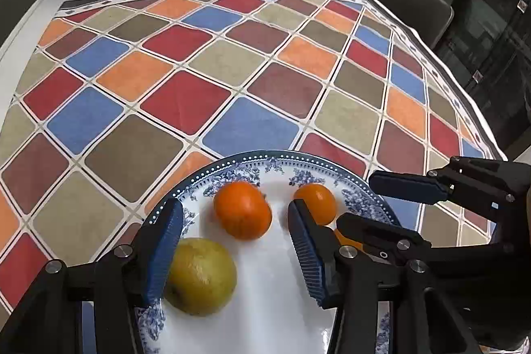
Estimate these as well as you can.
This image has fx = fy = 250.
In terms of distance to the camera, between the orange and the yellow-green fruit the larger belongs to the orange.
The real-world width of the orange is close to 3.3 centimetres.
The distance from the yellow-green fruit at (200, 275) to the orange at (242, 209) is 4.8 centimetres.
